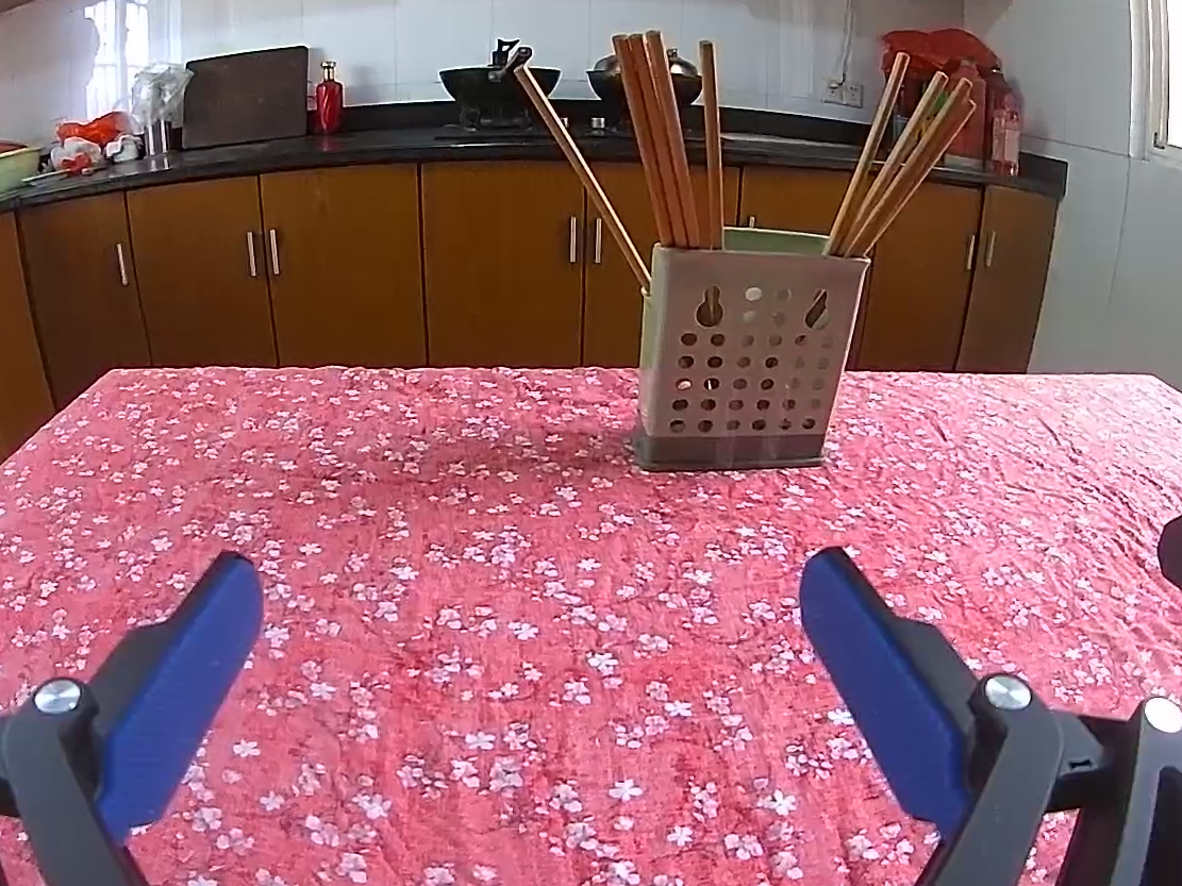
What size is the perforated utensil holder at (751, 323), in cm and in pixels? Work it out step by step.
Actual span ~ 15.5 cm
Opposite edges: (740, 467), (760, 230)
Span in pixels = sqrt((760 - 740)**2 + (467 - 230)**2) = 238 px
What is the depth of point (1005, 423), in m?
0.461
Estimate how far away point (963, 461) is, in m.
0.409
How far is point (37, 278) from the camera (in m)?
1.401
